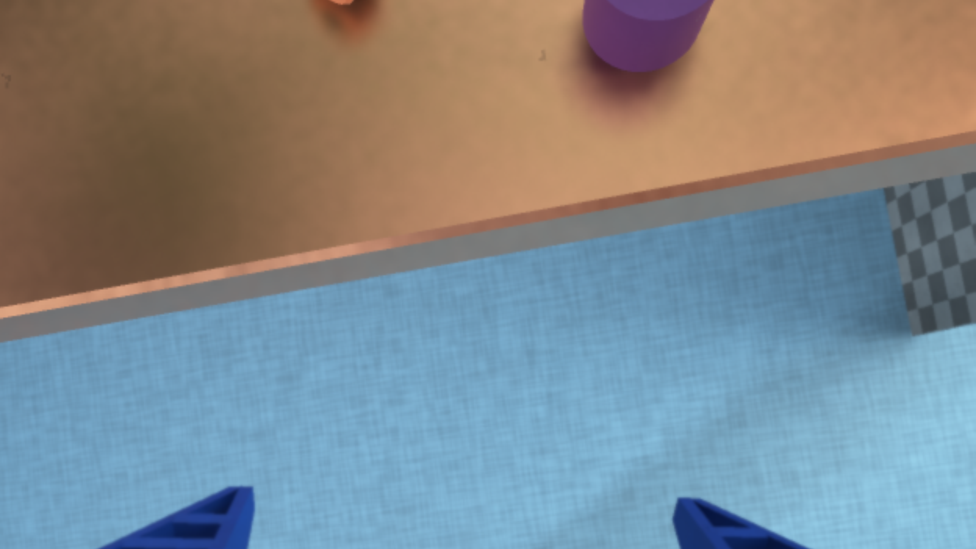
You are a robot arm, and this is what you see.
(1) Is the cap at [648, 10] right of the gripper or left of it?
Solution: right
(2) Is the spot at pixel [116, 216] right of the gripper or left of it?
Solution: left
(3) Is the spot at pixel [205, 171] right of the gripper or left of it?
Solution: left
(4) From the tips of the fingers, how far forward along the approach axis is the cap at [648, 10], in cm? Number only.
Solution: 6.4
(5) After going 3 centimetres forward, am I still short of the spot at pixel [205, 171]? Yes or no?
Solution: Yes.
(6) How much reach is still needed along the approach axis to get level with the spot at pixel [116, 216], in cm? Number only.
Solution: 7.8
